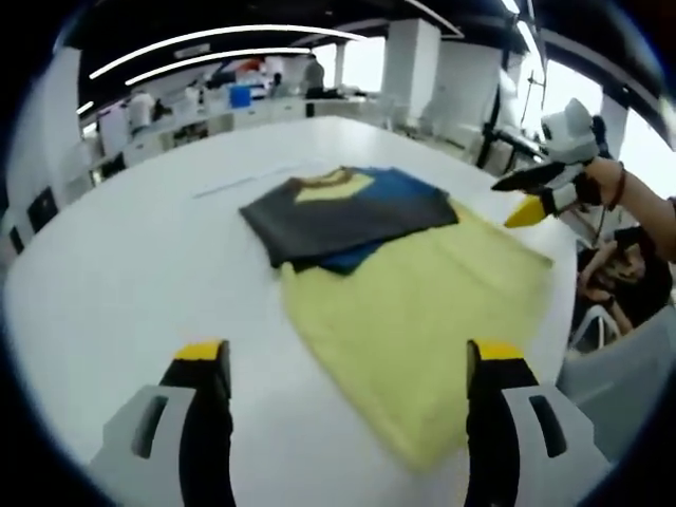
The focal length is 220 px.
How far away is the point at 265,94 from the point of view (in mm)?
4079

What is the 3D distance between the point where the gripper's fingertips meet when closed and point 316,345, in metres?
0.06

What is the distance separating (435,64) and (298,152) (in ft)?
15.18

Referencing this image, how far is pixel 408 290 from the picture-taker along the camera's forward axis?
220 mm

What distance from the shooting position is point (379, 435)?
0.12 meters

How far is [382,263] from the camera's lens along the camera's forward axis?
24.7 centimetres

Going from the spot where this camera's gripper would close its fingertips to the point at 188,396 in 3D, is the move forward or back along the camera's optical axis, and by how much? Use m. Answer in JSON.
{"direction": "back", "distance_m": 0.074}

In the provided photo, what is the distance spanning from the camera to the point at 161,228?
0.886ft

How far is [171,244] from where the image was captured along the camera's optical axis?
0.24m

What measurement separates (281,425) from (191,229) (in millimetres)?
283

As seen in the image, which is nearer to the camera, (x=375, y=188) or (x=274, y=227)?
(x=274, y=227)

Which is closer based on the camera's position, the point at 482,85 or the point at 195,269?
the point at 195,269

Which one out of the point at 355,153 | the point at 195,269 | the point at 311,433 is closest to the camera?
the point at 311,433

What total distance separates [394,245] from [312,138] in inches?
20.98

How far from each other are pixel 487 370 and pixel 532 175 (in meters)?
0.29

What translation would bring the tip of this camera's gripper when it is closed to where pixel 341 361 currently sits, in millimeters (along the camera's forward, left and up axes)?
(36, 1, -38)

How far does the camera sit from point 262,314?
0.19m

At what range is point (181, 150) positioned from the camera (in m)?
0.62

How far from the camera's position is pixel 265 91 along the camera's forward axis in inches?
160.68

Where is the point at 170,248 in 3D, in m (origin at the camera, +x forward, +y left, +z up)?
(0.239, 0.242, 0.000)

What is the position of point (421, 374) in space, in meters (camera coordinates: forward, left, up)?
(0.153, -0.060, -0.101)

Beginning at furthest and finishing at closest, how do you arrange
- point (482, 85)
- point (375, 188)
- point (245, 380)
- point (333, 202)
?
1. point (482, 85)
2. point (375, 188)
3. point (333, 202)
4. point (245, 380)

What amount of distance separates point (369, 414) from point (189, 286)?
0.705 feet

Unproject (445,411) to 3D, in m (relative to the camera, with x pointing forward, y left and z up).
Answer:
(0.127, -0.076, -0.125)

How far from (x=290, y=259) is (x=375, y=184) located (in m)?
0.24

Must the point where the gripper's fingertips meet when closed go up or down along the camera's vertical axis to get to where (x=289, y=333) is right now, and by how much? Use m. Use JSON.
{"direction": "down", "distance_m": 0.021}
